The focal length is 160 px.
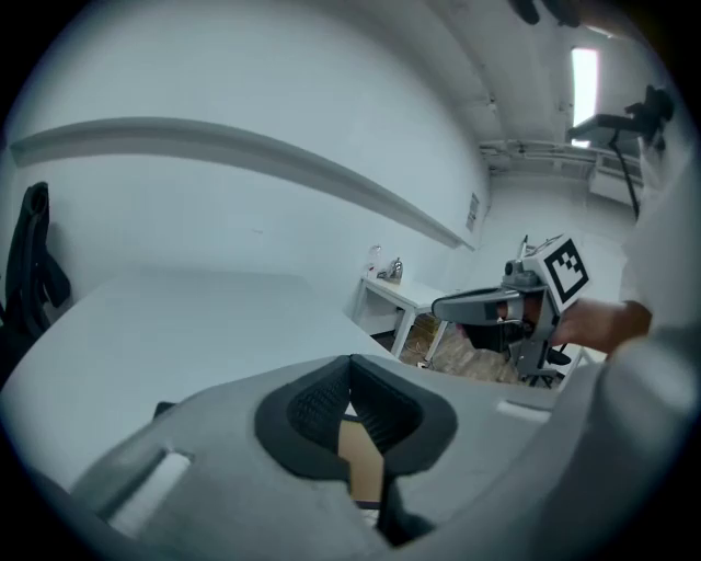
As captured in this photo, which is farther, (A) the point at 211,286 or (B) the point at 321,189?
(B) the point at 321,189

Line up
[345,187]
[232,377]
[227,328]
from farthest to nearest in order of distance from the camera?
1. [345,187]
2. [227,328]
3. [232,377]

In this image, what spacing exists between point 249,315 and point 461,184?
2.467m

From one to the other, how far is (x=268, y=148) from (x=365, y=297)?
127.9cm

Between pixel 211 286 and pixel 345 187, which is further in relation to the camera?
pixel 345 187

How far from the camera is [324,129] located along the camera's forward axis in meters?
0.740

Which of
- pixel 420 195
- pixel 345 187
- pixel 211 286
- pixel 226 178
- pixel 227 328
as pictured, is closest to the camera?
pixel 227 328

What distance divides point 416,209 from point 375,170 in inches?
23.03

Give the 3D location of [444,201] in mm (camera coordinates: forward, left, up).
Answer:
(1535, -1013, 834)

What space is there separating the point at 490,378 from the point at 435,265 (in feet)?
5.129

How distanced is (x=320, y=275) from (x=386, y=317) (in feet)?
3.130

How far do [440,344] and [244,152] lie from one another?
2691 millimetres

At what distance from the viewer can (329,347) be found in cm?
45.1

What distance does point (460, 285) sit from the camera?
109.74 inches

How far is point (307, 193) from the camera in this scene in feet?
3.145

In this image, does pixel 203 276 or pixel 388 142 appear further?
pixel 388 142

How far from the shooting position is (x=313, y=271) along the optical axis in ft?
3.762

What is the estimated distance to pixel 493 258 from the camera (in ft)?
7.660

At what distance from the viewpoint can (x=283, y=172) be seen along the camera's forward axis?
0.842 meters

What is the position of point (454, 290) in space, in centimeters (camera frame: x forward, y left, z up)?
(266.3, -186.5, -21.8)

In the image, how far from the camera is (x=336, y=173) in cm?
99.9

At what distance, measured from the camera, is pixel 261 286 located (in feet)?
2.430

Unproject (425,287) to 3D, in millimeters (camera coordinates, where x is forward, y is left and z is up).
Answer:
(1599, -776, -91)
